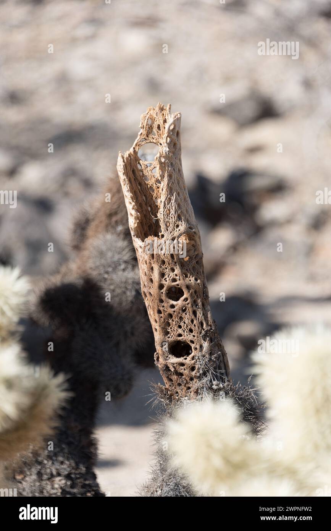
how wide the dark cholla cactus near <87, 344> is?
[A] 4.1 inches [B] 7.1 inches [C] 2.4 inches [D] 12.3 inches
B

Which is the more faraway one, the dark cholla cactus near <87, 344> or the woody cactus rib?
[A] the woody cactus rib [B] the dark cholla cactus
B

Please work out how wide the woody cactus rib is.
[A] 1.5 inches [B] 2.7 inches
B

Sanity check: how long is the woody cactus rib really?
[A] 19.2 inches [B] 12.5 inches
B

